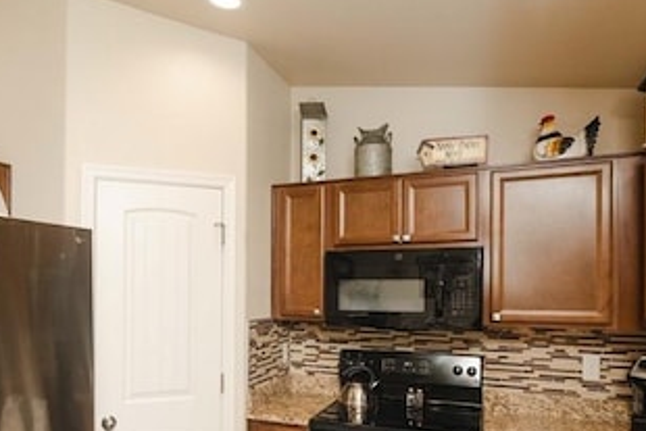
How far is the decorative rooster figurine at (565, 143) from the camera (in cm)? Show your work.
Endpoints: (535, 137), (598, 137)
Physical span ≈ 30.6 cm
Apparent span = 598 − 535 = 63 px
Focal length ≈ 530 px
Distance from the camera = focal length × physical span / apparent span = 530 × 30.6 / 63 = 257.4 cm
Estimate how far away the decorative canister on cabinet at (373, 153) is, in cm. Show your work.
Endpoints: (384, 123), (384, 175)
Physical span ≈ 28.7 cm
Apparent span = 175 − 123 = 52 px
Distance from the camera = focal length × physical span / apparent span = 530 × 28.7 / 52 = 292.5 cm
